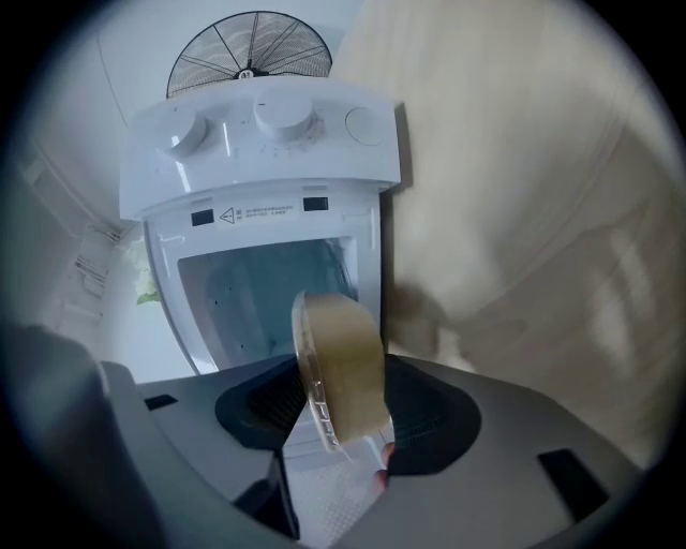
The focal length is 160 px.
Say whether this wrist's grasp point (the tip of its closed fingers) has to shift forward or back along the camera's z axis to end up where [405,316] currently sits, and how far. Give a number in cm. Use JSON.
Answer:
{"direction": "forward", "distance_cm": 7.7}

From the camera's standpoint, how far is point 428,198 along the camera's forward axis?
126mm

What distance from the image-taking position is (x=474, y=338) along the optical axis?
0.106 metres

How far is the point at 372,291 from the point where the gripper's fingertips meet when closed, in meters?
0.100

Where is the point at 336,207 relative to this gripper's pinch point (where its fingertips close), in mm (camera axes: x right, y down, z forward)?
(-3, -117, 37)

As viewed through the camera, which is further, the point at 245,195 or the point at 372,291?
the point at 372,291

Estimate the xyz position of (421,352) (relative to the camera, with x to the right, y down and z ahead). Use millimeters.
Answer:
(85, 86, 165)

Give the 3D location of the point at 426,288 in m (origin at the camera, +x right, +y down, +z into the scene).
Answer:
(0.078, 0.012, 0.150)

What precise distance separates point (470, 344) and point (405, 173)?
6.63 inches

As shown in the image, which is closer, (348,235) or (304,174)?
(304,174)

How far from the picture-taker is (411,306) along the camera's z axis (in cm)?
17.2

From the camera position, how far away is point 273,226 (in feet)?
0.427

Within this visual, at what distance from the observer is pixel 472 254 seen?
0.099 meters

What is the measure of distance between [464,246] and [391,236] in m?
0.090

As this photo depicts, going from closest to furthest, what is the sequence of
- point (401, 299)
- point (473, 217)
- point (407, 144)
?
point (473, 217), point (407, 144), point (401, 299)

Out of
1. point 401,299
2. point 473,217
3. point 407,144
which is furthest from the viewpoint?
point 401,299

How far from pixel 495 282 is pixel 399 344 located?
5.85 inches

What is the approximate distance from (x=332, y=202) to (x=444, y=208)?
0.315ft

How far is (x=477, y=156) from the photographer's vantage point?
0.246ft

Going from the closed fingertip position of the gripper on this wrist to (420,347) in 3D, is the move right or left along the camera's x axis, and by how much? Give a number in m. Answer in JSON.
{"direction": "right", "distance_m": 0.091}

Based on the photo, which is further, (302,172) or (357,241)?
(357,241)

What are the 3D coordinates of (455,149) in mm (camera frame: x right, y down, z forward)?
(80, -94, 88)

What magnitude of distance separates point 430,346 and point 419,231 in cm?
12.0

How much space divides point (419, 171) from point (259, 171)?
0.133m

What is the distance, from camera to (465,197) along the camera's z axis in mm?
94

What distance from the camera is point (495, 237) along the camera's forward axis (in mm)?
80

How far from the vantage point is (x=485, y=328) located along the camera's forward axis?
0.316 feet
